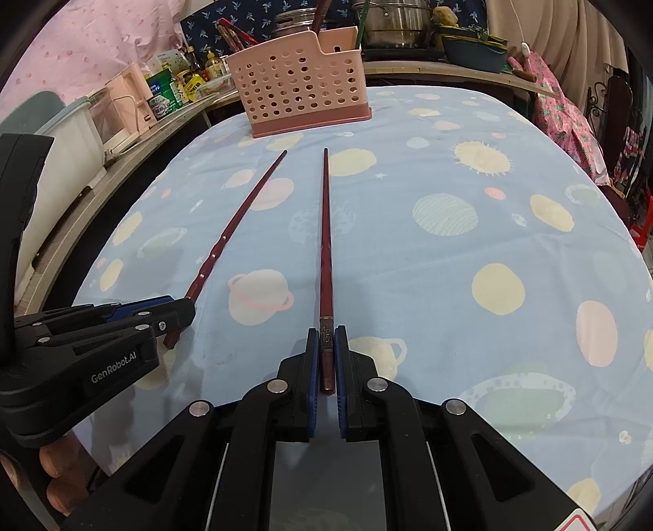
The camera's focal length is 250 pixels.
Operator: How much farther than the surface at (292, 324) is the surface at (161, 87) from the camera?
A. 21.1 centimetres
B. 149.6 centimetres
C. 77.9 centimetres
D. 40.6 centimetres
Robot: D
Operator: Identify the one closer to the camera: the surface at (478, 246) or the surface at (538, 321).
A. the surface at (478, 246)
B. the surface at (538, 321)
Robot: B
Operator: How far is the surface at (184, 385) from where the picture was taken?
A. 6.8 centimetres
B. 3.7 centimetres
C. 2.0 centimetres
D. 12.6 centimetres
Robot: D
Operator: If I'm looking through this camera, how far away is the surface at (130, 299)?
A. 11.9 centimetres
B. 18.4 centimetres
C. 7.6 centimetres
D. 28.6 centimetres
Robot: B
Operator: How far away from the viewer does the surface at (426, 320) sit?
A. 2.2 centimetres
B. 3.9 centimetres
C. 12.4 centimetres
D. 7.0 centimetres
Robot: C
